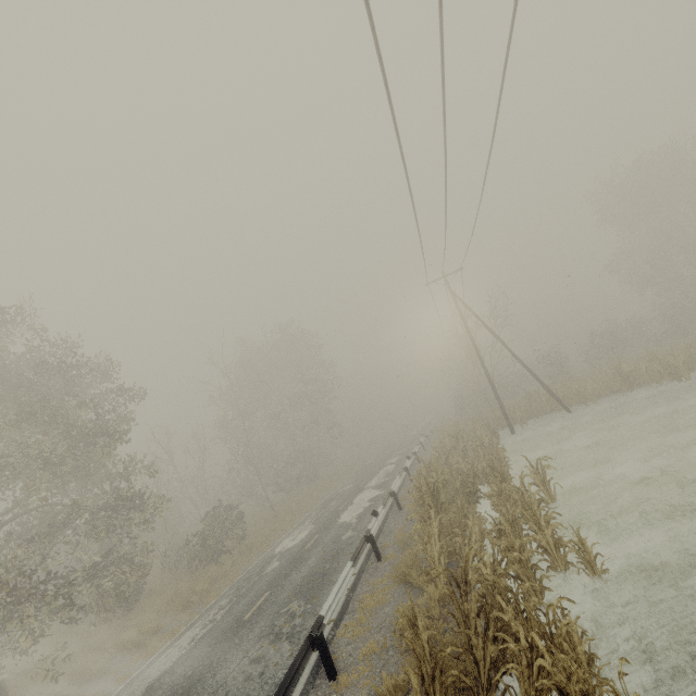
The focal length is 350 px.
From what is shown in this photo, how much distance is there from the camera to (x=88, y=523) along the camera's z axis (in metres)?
15.5

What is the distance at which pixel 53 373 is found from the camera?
46.0 ft

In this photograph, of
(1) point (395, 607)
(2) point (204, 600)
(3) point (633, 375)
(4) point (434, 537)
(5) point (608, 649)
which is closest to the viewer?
(5) point (608, 649)

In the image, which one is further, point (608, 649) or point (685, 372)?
point (685, 372)

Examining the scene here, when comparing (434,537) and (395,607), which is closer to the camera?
(395,607)

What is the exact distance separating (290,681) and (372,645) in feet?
6.46

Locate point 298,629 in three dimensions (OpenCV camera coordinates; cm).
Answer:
(-133, 755, 934)

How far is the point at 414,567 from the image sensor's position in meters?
9.64

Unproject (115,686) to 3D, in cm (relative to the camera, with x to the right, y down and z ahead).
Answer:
(-737, 1075, 1105)

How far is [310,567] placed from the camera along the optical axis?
530 inches

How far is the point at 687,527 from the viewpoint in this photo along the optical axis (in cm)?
813

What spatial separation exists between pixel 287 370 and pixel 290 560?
26.0 metres

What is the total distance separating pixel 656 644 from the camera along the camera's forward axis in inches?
224

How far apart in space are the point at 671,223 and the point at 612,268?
7294 millimetres

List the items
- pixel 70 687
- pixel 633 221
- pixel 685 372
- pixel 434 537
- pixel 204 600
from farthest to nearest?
pixel 633 221 → pixel 685 372 → pixel 204 600 → pixel 70 687 → pixel 434 537

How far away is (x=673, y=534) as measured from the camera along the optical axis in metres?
8.11

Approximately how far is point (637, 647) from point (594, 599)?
145 cm

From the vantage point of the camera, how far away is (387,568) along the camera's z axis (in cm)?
1121

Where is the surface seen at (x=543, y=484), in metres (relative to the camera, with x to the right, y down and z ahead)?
(6.46, 4.52, 11.52)

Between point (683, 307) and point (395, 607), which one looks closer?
point (395, 607)

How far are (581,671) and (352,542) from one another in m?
11.4

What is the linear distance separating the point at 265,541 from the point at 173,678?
43.9 ft
